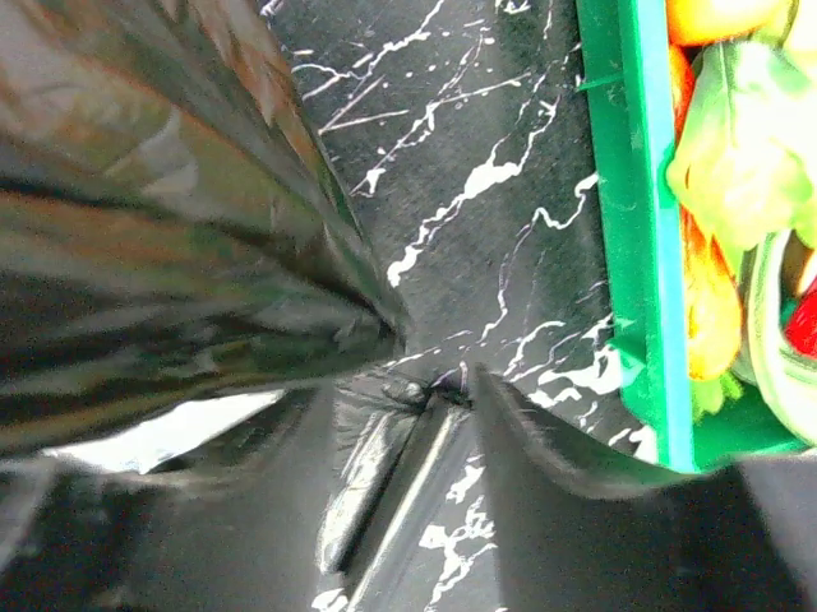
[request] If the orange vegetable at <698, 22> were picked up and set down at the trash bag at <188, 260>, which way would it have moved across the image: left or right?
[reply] left
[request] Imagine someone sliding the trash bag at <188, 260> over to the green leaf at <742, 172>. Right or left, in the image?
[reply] right
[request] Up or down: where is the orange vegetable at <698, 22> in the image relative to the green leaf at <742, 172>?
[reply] up
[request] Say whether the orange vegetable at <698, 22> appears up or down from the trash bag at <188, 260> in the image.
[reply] up
